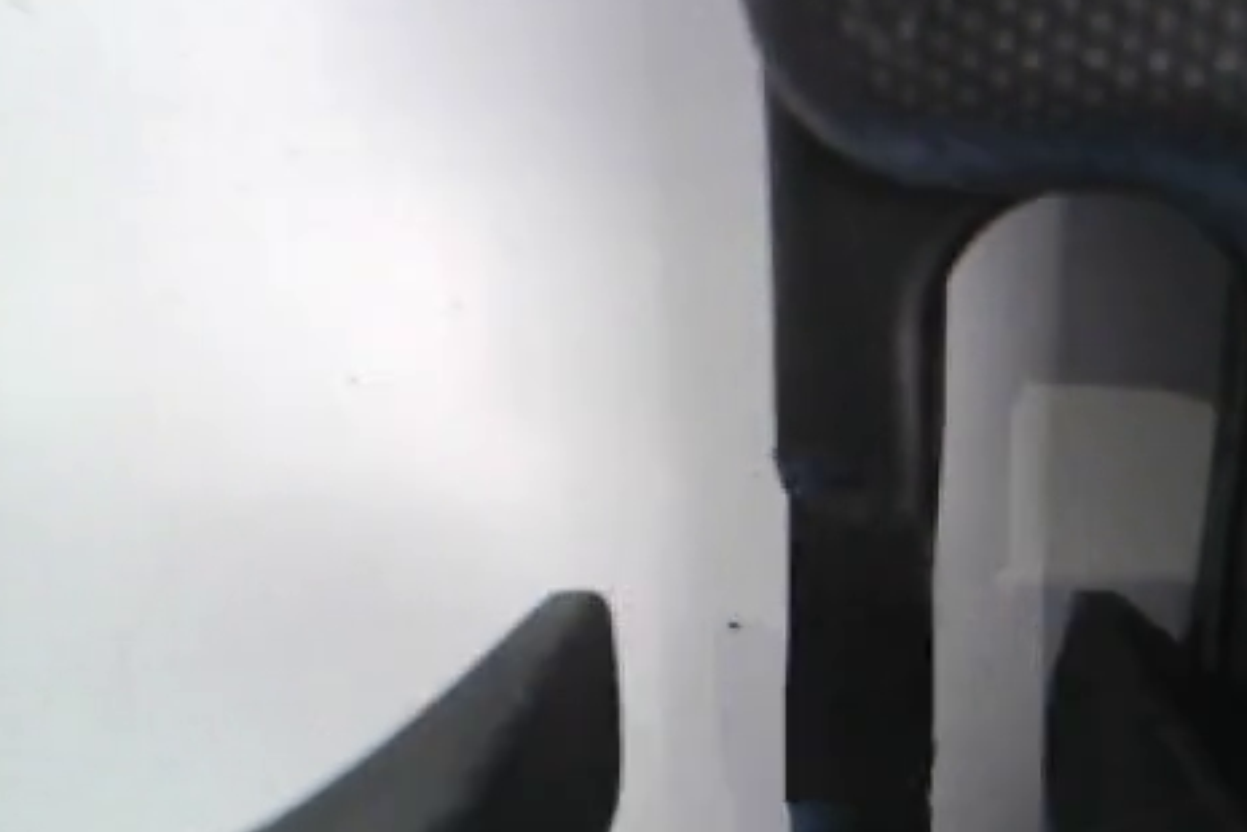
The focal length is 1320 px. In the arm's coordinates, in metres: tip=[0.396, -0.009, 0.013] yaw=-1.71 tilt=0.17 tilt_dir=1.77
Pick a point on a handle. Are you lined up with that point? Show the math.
Handle: at (848, 406)
Going straight down, the gripper lands at: (884, 546)
Offset right in the picture ≈ 0.001 m
Offset up in the picture ≈ 0.035 m
Picture right, in the arm's axes = (cos(yaw), sin(yaw)) = (cos(-1.71), sin(-1.71)) = (-0.139, -0.990)
Picture up, in the arm's axes = (-sin(yaw), cos(yaw)) = (0.990, -0.139)
Move = offset right * picture right + offset up * picture up = 0.001 * (-0.139, -0.990) + 0.035 * (0.990, -0.139) = (0.035, -0.006) m
New position = tip + move = (0.396, -0.009) + (0.035, -0.006) = (0.431, -0.015) m
Distance to move = sqrt(0.035^2 + (-0.006)^2) = 0.036 m
Lined up (within 0.02 m)? 0.036 >= 0.02, so no
